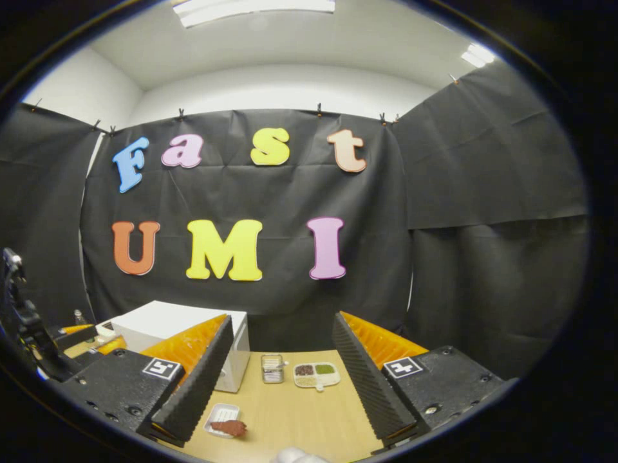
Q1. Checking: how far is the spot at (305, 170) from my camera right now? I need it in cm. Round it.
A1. Around 96 cm

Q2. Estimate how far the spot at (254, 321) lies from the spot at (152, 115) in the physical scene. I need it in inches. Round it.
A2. Around 64 in

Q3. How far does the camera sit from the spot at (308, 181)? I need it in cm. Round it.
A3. Around 95 cm

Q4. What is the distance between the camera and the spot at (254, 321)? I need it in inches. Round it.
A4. Around 33 in

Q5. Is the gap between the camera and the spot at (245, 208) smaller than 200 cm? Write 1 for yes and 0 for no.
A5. 1

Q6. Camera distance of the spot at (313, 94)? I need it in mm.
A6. Around 1096 mm

